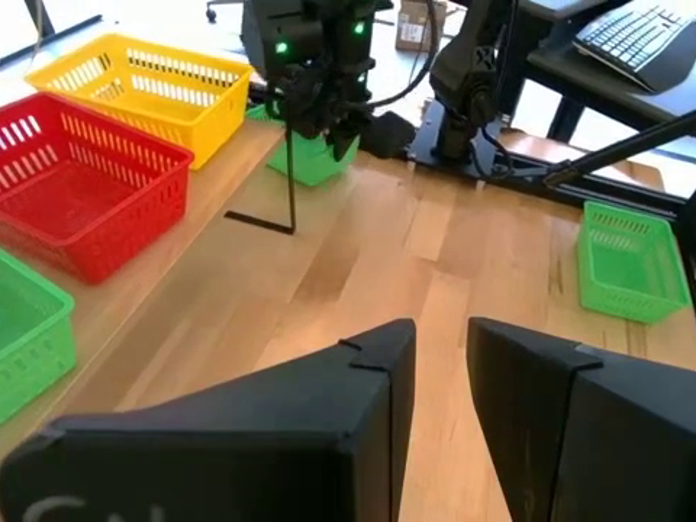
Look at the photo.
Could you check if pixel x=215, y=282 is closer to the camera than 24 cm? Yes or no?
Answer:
no
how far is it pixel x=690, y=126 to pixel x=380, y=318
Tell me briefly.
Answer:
Around 49.2 cm.
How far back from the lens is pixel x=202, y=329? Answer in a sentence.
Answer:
I'd estimate 50.6 cm.
